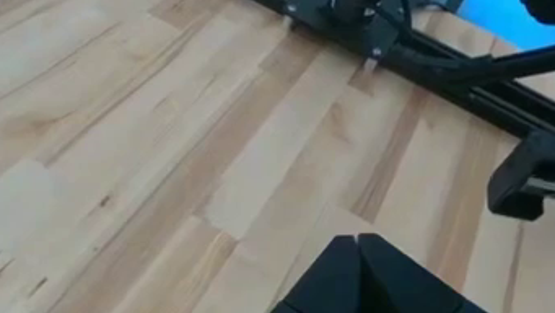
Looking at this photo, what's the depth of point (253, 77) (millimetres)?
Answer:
It's 541mm away.
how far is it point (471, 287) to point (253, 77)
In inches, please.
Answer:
Straight line: 11.4in.
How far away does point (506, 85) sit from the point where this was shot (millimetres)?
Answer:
About 599mm from the camera.
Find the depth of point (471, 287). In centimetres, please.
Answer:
Somewhere near 43.3cm.
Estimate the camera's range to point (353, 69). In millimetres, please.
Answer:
Somewhere near 589mm.
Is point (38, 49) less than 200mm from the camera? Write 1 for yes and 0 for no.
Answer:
0
